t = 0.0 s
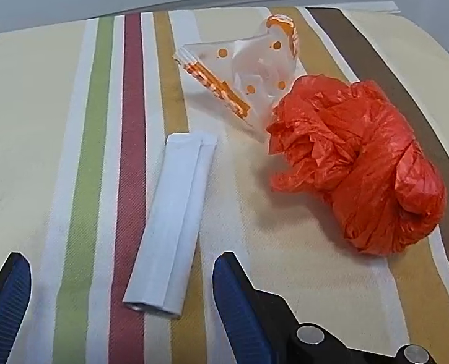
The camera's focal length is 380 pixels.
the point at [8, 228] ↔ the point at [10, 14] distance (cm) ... 31.1
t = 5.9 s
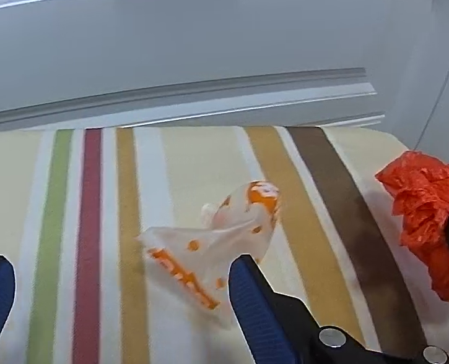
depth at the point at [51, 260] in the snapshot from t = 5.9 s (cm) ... 17.1
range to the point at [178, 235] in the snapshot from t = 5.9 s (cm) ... 15.2
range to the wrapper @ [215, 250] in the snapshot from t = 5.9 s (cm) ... 15.2
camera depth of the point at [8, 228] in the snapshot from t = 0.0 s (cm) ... 14.5
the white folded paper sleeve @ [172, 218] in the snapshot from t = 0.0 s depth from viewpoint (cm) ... 14.6
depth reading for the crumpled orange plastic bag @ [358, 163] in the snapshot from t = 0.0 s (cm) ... 13.0
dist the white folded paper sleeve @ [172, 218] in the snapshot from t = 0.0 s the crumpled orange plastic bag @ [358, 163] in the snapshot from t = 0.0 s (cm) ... 7.3
